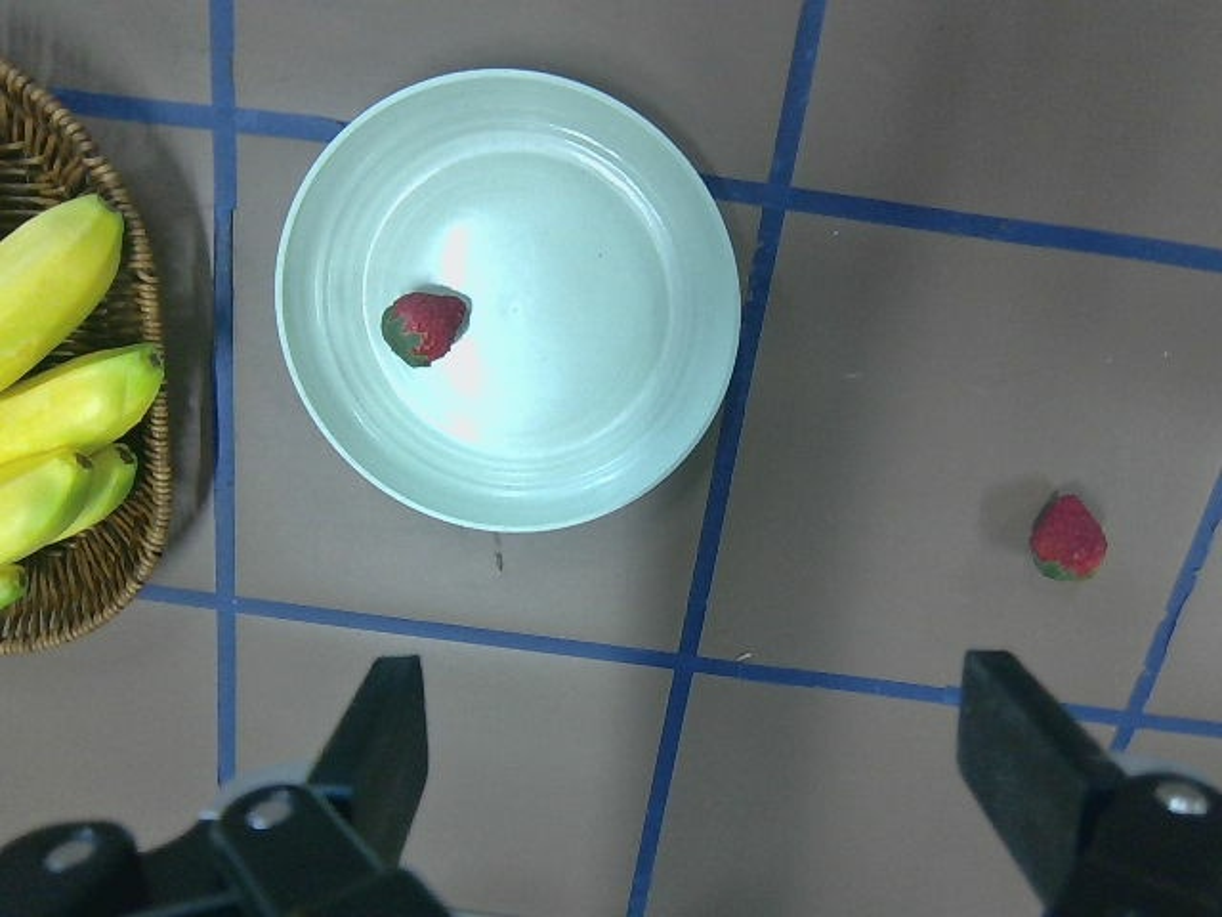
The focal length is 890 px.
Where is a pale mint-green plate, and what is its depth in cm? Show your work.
Position in the image: (516, 190)
Edge pixels: (277, 300), (737, 300)
Apparent size = 737 − 277 = 460 px
True size ≈ 19.5 cm
Depth = focal length × true size / apparent size = 890 × 19.5 / 460 = 37.7 cm
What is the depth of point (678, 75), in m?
0.371
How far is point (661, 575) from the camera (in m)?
0.448
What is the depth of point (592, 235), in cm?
38.7
